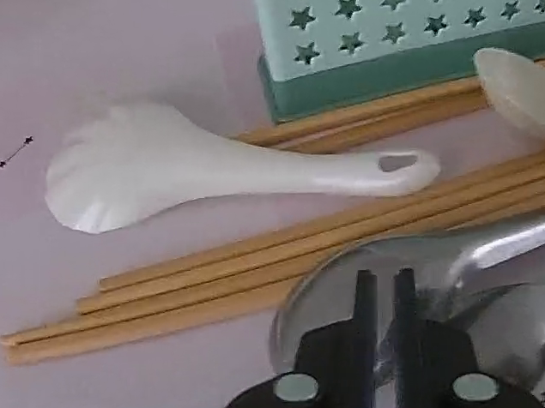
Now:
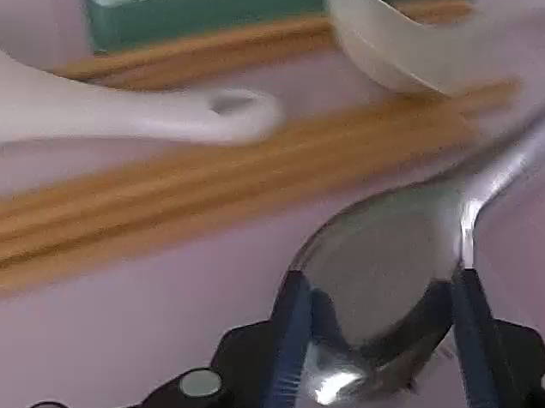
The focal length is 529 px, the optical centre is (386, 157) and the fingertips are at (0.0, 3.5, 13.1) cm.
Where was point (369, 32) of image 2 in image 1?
[513, 90]
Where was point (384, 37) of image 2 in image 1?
[527, 93]
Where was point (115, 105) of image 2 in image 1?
[293, 165]
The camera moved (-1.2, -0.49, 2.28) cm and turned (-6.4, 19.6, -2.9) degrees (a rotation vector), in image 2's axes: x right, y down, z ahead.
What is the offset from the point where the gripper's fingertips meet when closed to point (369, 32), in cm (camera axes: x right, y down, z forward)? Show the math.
Match in image 1: (513, 90)
Lens distortion: too large to triangulate
Depth ≈ 16.8 cm
Right of the camera = (x - centre x) · depth / focal length = (369 - 386) · 16.8 / 529 = -0.5 cm
Down from the camera = (y - centre y) · depth / focal length = (32 - 157) · 16.8 / 529 = -4.0 cm
From the fingertips = (right, down, depth) - fingertips = (-0.5, -4.0, 16.8) - (0.0, 3.5, 13.1) = (-0.5, -7.5, 3.7) cm
If I closed now, would that point be between the fingertips? no
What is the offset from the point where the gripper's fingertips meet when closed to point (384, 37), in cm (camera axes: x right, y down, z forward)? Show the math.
Match in image 1: (527, 93)
Lens distortion: too large to triangulate
Depth ≈ 17.4 cm
Right of the camera = (x - centre x) · depth / focal length = (384 - 386) · 17.4 / 529 = -0.1 cm
Down from the camera = (y - centre y) · depth / focal length = (37 - 157) · 17.4 / 529 = -3.9 cm
From the fingertips = (right, down, depth) - fingertips = (-0.1, -3.9, 17.4) - (0.0, 3.5, 13.1) = (-0.1, -7.4, 4.3) cm
If I closed now, would that point be between the fingertips? no
